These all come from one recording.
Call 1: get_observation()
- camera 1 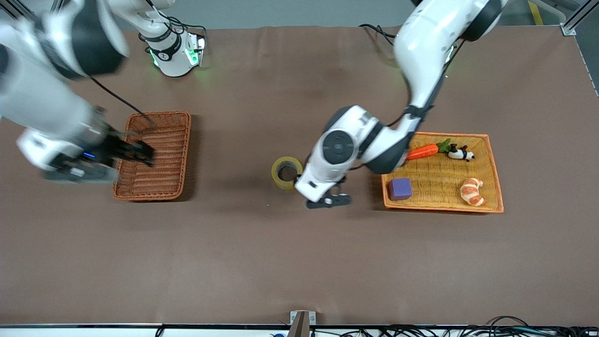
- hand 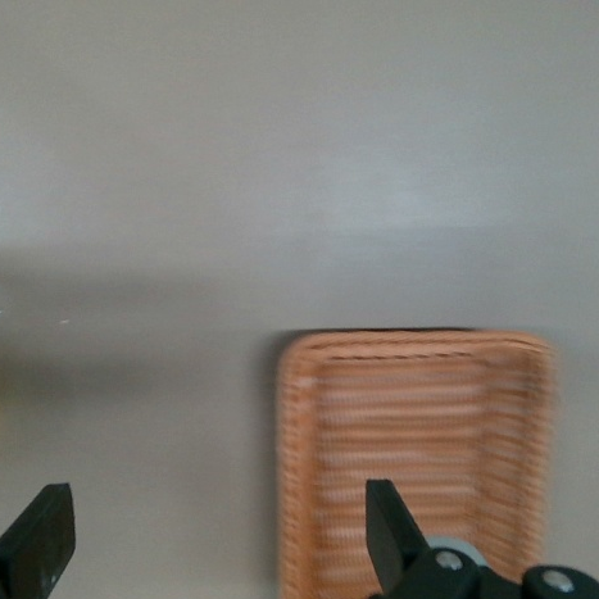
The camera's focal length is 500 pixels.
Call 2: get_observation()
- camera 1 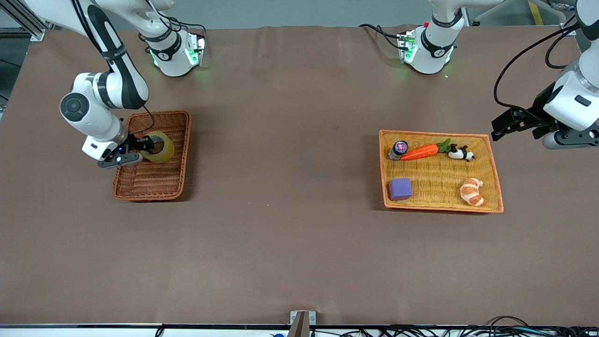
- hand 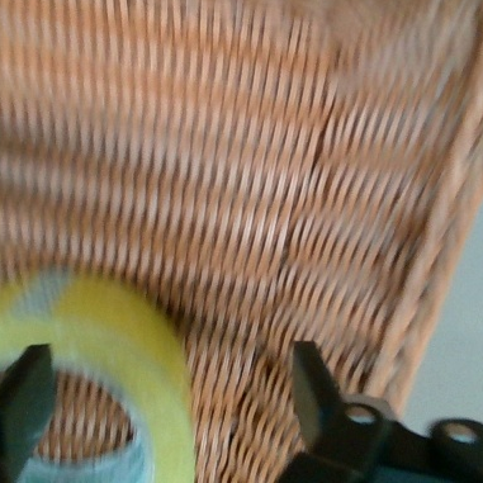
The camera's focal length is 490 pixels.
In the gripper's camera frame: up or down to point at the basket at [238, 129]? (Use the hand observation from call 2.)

up

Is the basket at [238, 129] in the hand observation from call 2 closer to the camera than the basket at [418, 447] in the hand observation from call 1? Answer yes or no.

yes

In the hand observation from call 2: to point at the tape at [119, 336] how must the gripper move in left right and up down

left by 1.8 centimetres, up by 0.7 centimetres

